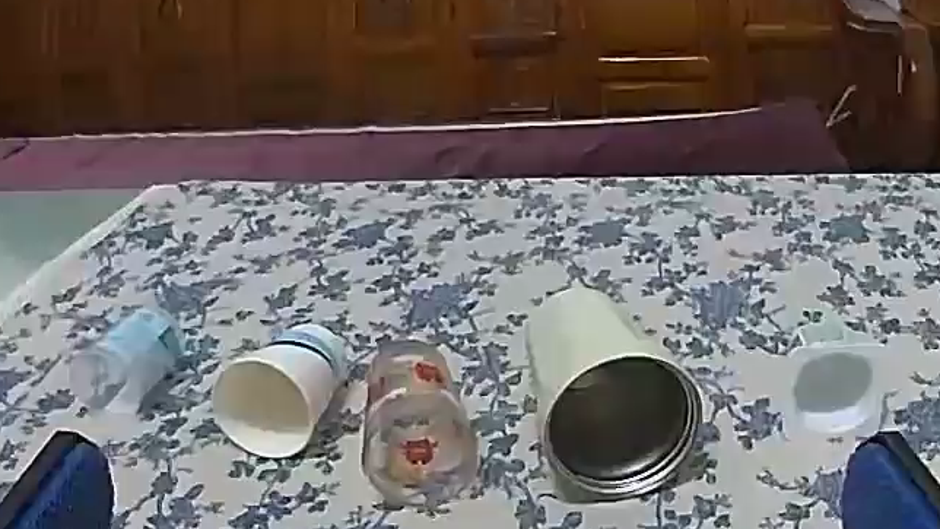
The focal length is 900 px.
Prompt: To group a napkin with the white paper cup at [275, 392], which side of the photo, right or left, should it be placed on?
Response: left

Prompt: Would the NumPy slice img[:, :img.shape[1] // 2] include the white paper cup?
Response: yes

